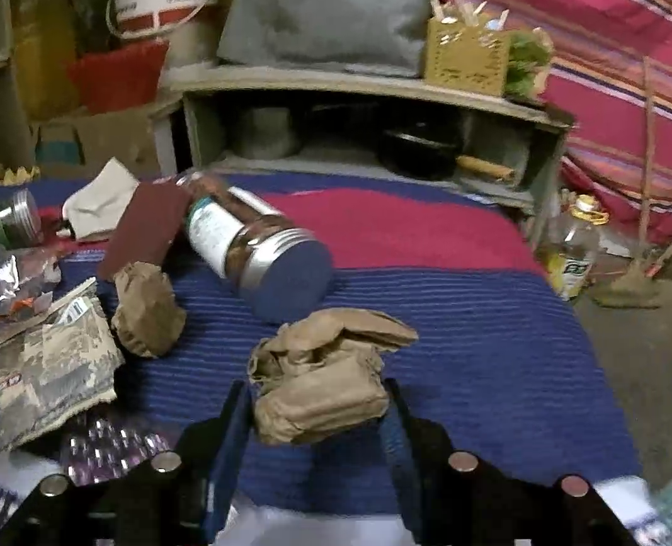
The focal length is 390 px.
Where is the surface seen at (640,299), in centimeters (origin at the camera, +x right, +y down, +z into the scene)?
(103.8, 7.6, 101.4)

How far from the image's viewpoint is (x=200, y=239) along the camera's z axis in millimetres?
248

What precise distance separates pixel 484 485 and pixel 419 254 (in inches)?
9.03

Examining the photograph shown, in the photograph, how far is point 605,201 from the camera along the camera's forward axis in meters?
1.040

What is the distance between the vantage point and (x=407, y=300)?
0.814 feet

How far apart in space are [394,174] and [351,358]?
0.707m

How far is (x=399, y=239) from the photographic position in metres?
0.298

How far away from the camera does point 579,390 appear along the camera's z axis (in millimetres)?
189

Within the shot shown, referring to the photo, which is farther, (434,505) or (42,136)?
(42,136)

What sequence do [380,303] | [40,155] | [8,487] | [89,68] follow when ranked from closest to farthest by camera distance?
[8,487], [380,303], [89,68], [40,155]

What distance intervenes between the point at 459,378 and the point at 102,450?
18.8 cm

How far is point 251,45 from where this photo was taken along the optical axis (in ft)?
2.530

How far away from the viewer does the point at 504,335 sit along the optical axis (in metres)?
0.223

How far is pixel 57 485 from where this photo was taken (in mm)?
55

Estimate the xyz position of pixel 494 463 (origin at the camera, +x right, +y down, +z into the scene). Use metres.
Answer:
(0.077, 0.089, 0.158)

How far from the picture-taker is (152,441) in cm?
15.4

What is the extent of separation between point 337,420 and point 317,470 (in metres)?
0.070

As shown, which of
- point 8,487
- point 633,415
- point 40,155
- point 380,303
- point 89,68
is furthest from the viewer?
point 633,415

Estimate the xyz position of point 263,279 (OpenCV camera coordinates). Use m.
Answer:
(-0.039, 0.003, 0.207)

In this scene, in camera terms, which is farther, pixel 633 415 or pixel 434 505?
pixel 633 415

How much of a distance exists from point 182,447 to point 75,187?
420mm

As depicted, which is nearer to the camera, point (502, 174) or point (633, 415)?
point (502, 174)

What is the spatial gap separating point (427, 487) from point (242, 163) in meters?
0.821
